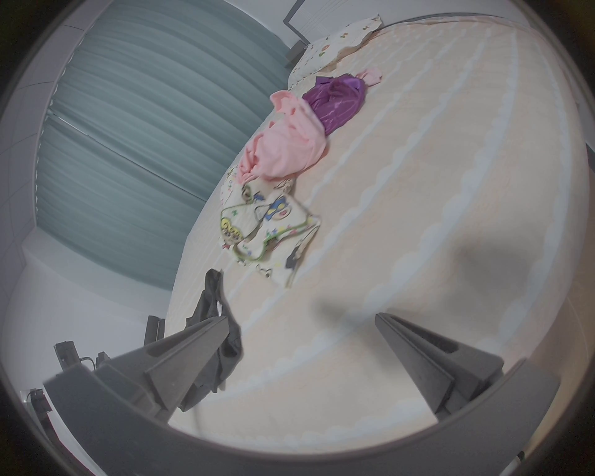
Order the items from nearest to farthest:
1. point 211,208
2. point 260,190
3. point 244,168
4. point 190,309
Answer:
point 260,190 < point 244,168 < point 190,309 < point 211,208

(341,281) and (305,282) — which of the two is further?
(305,282)

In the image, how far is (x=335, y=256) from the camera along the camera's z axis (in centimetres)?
15.0

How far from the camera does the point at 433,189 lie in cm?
10.1

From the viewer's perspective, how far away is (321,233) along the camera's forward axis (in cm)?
17.5

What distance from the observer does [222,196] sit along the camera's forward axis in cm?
36.8

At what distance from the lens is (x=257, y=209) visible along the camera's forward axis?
0.695 feet

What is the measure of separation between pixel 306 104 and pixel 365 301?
0.338 m

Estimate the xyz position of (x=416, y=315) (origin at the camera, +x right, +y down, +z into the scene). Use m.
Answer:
(0.077, 0.049, 0.082)

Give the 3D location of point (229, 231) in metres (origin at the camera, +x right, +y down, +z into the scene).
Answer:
(-0.092, -0.010, 0.209)

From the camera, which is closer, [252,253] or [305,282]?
[305,282]

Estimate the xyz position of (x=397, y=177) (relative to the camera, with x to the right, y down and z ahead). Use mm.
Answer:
(95, -58, 132)

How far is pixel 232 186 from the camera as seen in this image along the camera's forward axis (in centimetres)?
34.1

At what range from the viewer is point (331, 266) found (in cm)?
14.9

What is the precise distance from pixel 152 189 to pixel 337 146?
6.069 ft

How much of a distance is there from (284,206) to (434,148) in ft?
0.604

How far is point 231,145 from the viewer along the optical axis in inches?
51.51

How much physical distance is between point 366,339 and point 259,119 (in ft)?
5.531

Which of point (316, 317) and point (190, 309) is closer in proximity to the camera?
point (316, 317)

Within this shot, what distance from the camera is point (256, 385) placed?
0.143m

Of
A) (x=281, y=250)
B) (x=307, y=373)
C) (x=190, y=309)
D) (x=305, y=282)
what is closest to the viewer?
(x=307, y=373)

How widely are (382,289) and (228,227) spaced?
0.192 m

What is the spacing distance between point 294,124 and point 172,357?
31.1 centimetres
